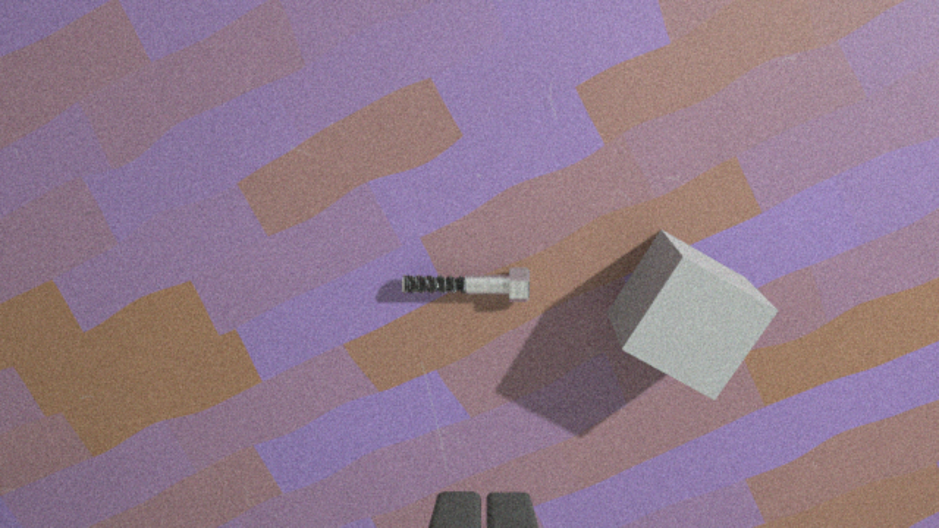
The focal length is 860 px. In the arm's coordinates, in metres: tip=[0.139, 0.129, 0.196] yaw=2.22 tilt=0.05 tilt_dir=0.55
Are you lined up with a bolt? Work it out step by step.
Bolt: at (473, 285)
Going straight down, the gripper lands at: (485, 278)
Gap right in the image: about -0.003 m
Gap up in the image: about -0.001 m
Image right, in the arm's axes = (cos(yaw), sin(yaw)) = (cos(2.22), sin(2.22)) = (-0.605, 0.797)
Image up, in the arm's axes = (-sin(yaw), cos(yaw)) = (-0.797, -0.605)
Move = gap right * image right + gap up * image up = -0.003 * (-0.605, 0.797) + (-0.001) * (-0.797, -0.605) = (0.003, -0.002) m
Target = tip + move = (0.139, 0.129) + (0.003, -0.002) = (0.142, 0.127) m
Length of the move = sqrt(0.003^2 + (-0.002)^2) = 0.004 m
Lined up (within 0.02 m)? 0.004 < 0.02, so yes
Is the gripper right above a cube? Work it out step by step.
Cube: at (688, 316)
Going straight down, the gripper lands at: (485, 278)
Gap right in the image: about 0.055 m
Gap up in the image: about -0.003 m
Image right, in the arm's axes = (cos(yaw), sin(yaw)) = (cos(2.22), sin(2.22)) = (-0.605, 0.797)
Image up, in the arm's axes = (-sin(yaw), cos(yaw)) = (-0.797, -0.605)
Move = gap right * image right + gap up * image up = 0.055 * (-0.605, 0.797) + (-0.003) * (-0.797, -0.605) = (-0.031, 0.046) m
Target = tip + move = (0.139, 0.129) + (-0.031, 0.046) = (0.108, 0.175) m
Length of the move = sqrt((-0.031)^2 + 0.046^2) = 0.055 m
Lined up (within 0.02 m)? 0.055 >= 0.02, so no
